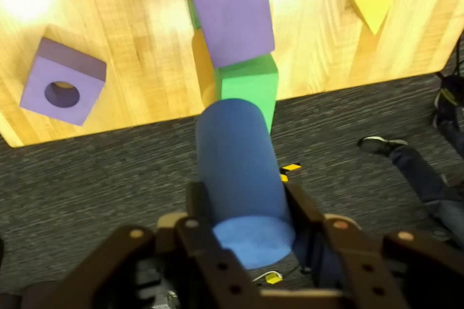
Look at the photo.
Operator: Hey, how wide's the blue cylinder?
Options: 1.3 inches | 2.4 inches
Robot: 1.3 inches
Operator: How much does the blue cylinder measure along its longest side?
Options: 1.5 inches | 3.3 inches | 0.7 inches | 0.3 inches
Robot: 3.3 inches
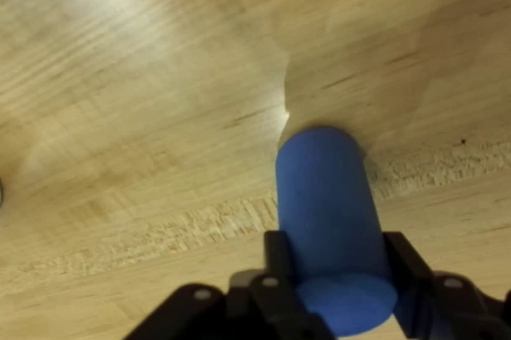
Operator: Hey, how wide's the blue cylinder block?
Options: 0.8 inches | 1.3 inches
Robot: 1.3 inches
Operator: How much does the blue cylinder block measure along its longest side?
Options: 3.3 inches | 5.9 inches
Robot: 3.3 inches
